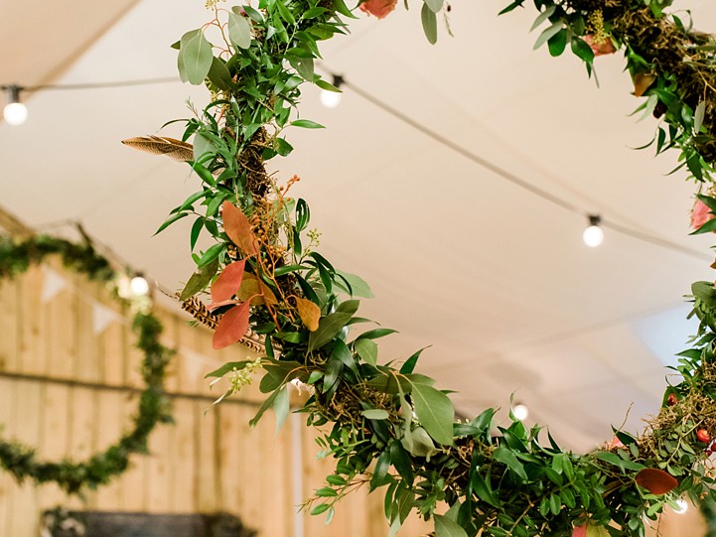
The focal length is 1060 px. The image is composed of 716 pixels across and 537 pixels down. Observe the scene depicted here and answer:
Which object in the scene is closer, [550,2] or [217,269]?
[217,269]

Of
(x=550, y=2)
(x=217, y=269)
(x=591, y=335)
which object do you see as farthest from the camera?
(x=591, y=335)

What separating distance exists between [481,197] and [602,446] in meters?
3.32

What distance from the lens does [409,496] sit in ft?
3.37

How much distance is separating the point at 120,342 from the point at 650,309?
9.30 ft

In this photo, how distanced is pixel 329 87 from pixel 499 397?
5.40 metres

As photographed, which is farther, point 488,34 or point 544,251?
point 544,251

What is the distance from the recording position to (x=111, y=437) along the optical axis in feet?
18.8

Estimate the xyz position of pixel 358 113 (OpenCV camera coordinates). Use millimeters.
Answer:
(-1, -601, 4139)

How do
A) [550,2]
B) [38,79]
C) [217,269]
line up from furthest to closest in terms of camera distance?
[38,79]
[550,2]
[217,269]

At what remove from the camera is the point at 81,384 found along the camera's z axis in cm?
572

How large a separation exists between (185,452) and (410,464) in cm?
515

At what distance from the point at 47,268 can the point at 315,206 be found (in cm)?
187

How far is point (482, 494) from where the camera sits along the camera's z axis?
1.03 metres

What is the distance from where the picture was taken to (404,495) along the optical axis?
3.37 feet

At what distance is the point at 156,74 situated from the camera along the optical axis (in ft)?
13.7

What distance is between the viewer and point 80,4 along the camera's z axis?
3786mm

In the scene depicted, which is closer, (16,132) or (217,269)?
(217,269)

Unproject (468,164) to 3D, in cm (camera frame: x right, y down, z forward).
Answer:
(43, -41, 424)

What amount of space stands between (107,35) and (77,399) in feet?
7.72

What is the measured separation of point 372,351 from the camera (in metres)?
1.02

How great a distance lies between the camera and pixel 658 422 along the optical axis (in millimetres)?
1157

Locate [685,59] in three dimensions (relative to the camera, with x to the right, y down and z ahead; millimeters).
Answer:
(409, -263, 1368)
